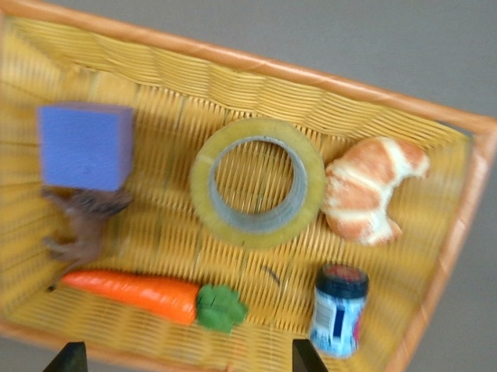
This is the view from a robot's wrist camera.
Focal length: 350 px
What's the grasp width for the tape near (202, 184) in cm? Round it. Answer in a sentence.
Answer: The span of the tape near (202, 184) from edge to edge is 11 cm.
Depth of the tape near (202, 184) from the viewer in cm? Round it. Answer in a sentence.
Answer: The distance between the lens and the tape near (202, 184) is 29 cm.
